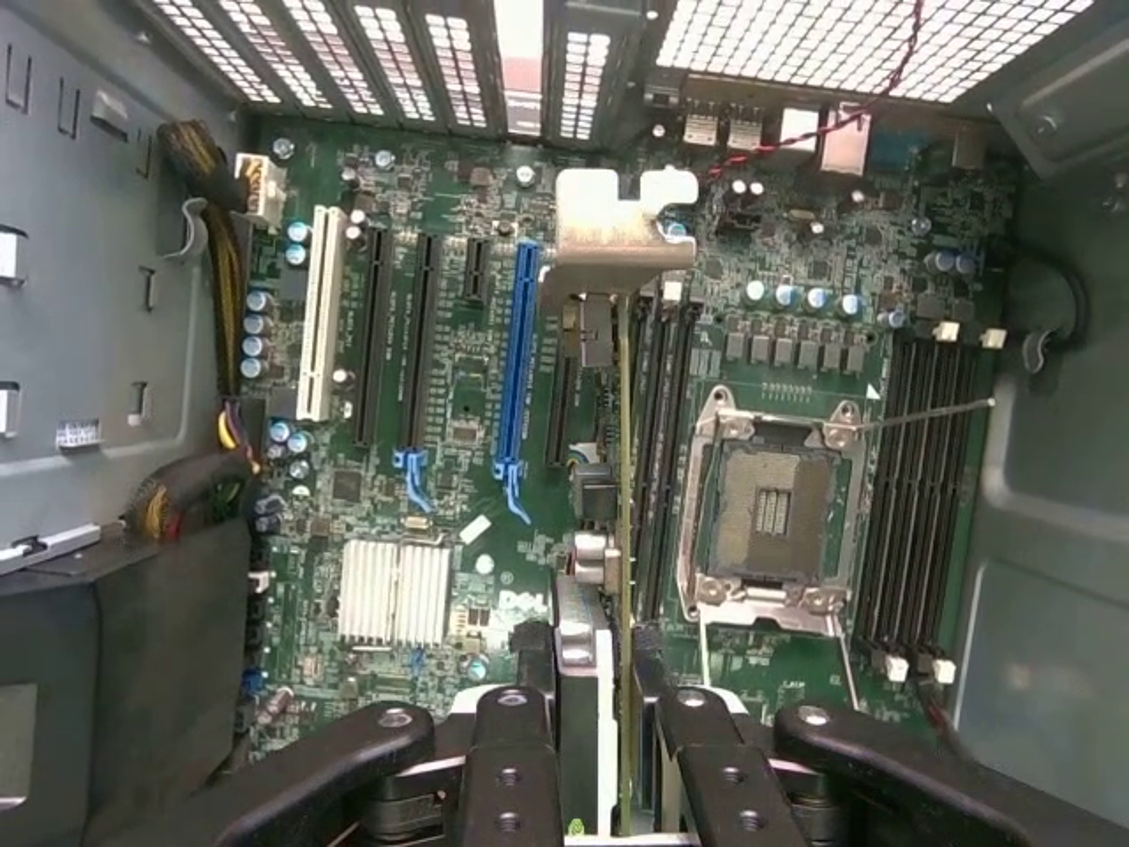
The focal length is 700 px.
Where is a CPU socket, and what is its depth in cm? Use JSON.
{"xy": [766, 505], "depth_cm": 30.0}
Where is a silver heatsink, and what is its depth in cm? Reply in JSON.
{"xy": [394, 592], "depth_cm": 29.2}
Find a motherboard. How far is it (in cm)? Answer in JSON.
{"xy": [441, 457], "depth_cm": 29.5}
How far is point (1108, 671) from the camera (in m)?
0.232
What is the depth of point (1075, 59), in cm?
21.0
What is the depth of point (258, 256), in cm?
28.8
